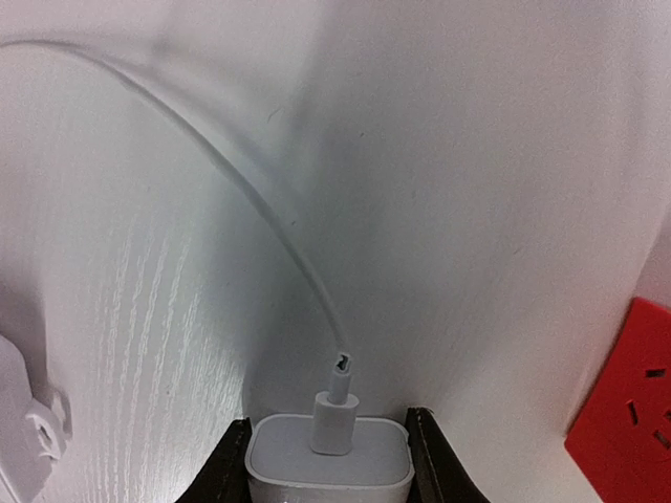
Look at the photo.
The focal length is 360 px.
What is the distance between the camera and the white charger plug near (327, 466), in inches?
2.9 in or so.
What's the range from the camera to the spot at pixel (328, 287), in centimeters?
Its depth is about 8.7 cm.
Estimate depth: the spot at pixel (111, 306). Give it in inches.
Estimated at 3.6 in.
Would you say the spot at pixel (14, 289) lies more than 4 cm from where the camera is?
yes
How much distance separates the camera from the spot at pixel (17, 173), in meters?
0.082 m, roughly.
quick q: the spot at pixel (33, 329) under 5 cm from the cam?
no
